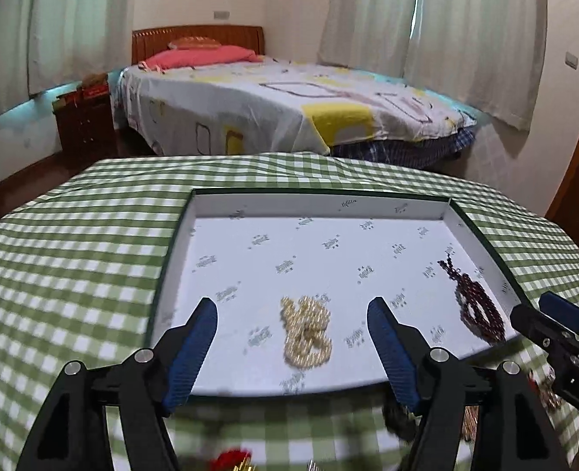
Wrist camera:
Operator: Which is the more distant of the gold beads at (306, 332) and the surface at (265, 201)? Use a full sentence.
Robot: Of the gold beads at (306, 332) and the surface at (265, 201), the camera is farther from the surface at (265, 201).
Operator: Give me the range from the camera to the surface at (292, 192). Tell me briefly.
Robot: The camera is separated from the surface at (292, 192) by 0.288m.
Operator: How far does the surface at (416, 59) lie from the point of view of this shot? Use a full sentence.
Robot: Seen from the camera, the surface at (416, 59) lies at a depth of 1.315m.
